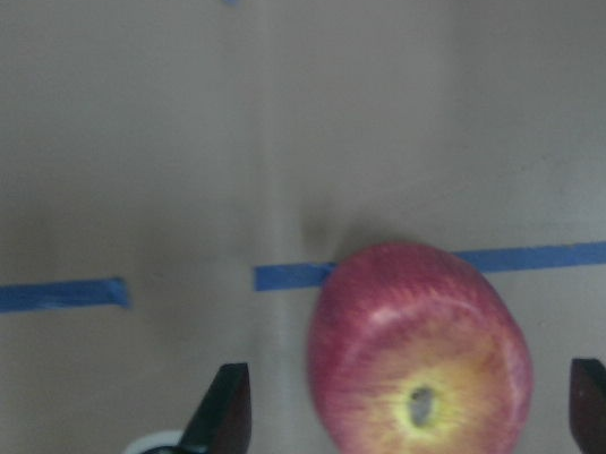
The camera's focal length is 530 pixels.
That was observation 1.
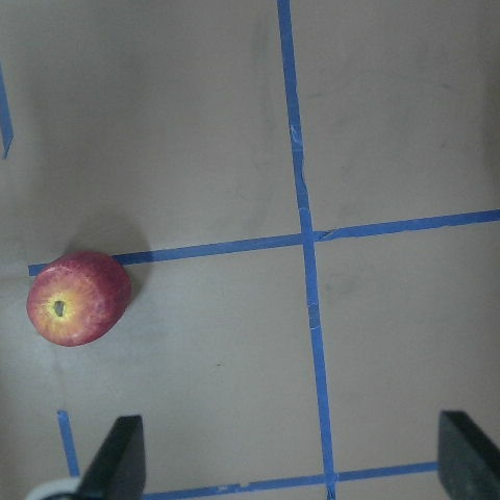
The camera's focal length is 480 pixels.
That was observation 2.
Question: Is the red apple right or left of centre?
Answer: left

